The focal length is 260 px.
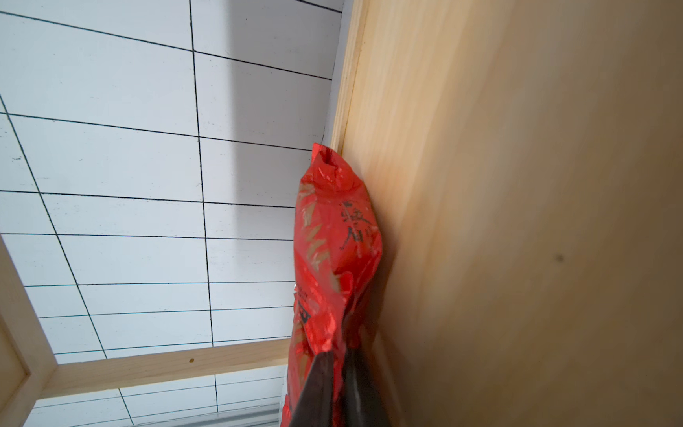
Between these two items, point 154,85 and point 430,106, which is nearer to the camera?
point 430,106

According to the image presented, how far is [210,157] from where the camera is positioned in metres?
0.31

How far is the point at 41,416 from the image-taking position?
0.46 m

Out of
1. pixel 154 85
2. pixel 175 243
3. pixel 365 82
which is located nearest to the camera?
pixel 365 82

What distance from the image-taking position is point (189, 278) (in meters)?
0.38

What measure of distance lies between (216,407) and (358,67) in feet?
2.26

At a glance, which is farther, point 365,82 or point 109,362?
point 109,362

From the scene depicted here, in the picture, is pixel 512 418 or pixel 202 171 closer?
pixel 512 418

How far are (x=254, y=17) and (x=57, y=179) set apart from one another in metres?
0.27

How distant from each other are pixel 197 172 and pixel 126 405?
0.50 meters

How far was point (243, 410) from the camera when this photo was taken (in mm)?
596

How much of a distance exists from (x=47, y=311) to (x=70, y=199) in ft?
0.61

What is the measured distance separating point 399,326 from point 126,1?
32.3cm

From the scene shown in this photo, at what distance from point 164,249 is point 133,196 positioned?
0.08m

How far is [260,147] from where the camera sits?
1.031 feet

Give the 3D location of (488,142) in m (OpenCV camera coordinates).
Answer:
(0.033, -0.015, 0.060)

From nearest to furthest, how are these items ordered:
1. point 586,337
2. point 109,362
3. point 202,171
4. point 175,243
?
point 586,337
point 109,362
point 202,171
point 175,243

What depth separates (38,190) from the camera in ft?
0.92

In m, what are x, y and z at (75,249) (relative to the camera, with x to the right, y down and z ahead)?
(-0.334, 0.043, 0.324)

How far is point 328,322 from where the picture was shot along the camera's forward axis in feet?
0.28

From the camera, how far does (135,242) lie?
1.107 ft

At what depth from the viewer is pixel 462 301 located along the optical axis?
6.6 centimetres

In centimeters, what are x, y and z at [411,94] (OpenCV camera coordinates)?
(2.5, -3.9, 9.3)
